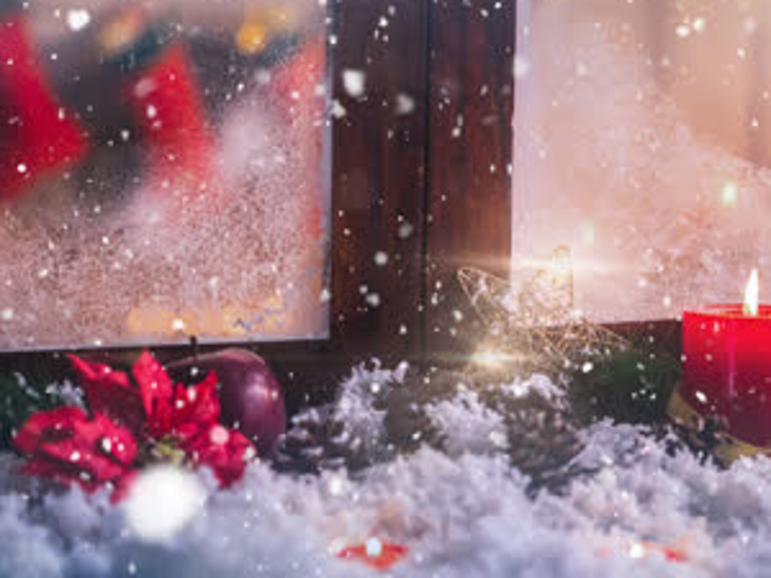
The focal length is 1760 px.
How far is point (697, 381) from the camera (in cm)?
102.6
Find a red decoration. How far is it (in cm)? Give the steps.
Pixel: (132, 430)
Endpoints: (16, 435), (240, 432)
Apparent size = sqrt((240 - 16)^2 + (435 - 432)^2) = 224 px
True size: about 11.6 cm
Depth = focal length * true size / apparent size = 1760 * 11.6 / 224 = 91.1 cm
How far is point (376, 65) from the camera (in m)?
1.179
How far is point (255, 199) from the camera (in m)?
1.171
